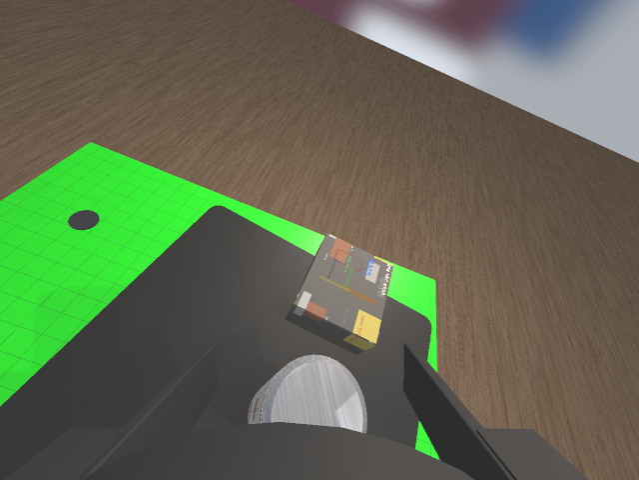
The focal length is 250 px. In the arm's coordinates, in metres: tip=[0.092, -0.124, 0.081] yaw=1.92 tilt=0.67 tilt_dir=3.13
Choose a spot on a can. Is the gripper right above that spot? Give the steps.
Can: pixel (312, 396)
Where the gripper would land if it went straight down: (302, 371)
Error right in the picture ≈ 0.005 m
Error up in the picture ≈ -0.012 m
Picture right, in the arm's axes = (cos(yaw), sin(yaw)) = (cos(1.92), sin(1.92)) = (-0.342, 0.940)
Picture up, in the arm's axes = (-sin(yaw), cos(yaw)) = (-0.940, -0.342)
Move = error right × picture right + error up × picture up = 0.005 × (-0.342, 0.940) + (-0.012) × (-0.940, -0.342) = (0.010, 0.009) m
New position = tip + move = (0.092, -0.124) + (0.010, 0.009) = (0.102, -0.115) m
Length of the move = √(0.010² + 0.009²) = 0.013 m
Lined up (within 0.02 m)? 0.013 < 0.02, so yes
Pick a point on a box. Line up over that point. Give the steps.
Box: pixel (342, 295)
Where the gripper would land if it went straight down: (302, 371)
Error right in the picture ≈ 0.058 m
Error up in the picture ≈ 0.079 m
Picture right, in the arm's axes = (cos(yaw), sin(yaw)) = (cos(1.92), sin(1.92)) = (-0.342, 0.940)
Picture up, in the arm's axes = (-sin(yaw), cos(yaw)) = (-0.940, -0.342)
Move = error right × picture right + error up × picture up = 0.058 × (-0.342, 0.940) + 0.079 × (-0.940, -0.342) = (-0.094, 0.028) m
New position = tip + move = (0.092, -0.124) + (-0.094, 0.028) = (-0.002, -0.096) m
Length of the move = √((-0.094)² + 0.028²) = 0.098 m
Lined up already (within 0.02 m)? 0.098 ≥ 0.02, so no
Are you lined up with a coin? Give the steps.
Coin: pixel (83, 220)
Where the gripper would land if it went straight down: (302, 371)
Error right in the picture ≈ -0.215 m
Error up in the picture ≈ 0.152 m
Picture right, in the arm's axes = (cos(yaw), sin(yaw)) = (cos(1.92), sin(1.92)) = (-0.342, 0.940)
Picture up, in the arm's axes = (-sin(yaw), cos(yaw)) = (-0.940, -0.342)
Move = error right × picture right + error up × picture up = -0.215 × (-0.342, 0.940) + 0.152 × (-0.940, -0.342) = (-0.069, -0.254) m
New position = tip + move = (0.092, -0.124) + (-0.069, -0.254) = (0.023, -0.378) m
Length of the move = √((-0.069)² + (-0.254)²) = 0.263 m
Lined up (within 0.02 m)? 0.263 ≥ 0.02, so no
